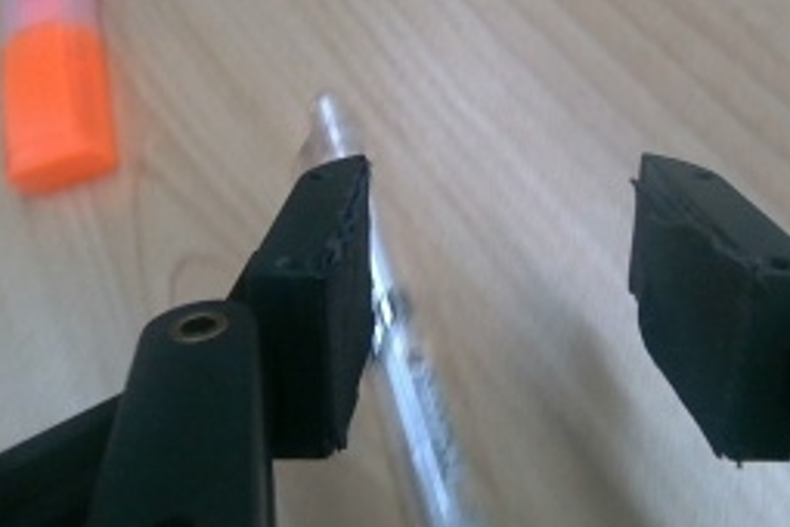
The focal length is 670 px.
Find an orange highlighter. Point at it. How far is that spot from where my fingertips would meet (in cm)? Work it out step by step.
Where the fingertips would meet: pixel (497, 221), depth ≈ 11.2 cm
Orange highlighter: pixel (60, 147), depth ≈ 15.5 cm
Ahead = object depth - fingertip depth = 15.5 - 11.2 = 4.3 cm
Right of the fingertips ≈ -9.8 cm
Down from the fingertips ≈ -1.4 cm
Distance = √(ahead² + right² + down²) = √(4.3² + (-9.8)² + (-1.4)²) = 10.8 cm
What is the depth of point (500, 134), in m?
0.158
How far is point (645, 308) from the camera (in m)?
0.097
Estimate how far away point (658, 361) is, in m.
0.093
